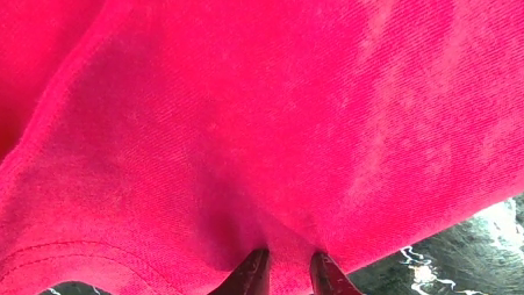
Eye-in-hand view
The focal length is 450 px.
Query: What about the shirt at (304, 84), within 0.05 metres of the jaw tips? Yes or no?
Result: No
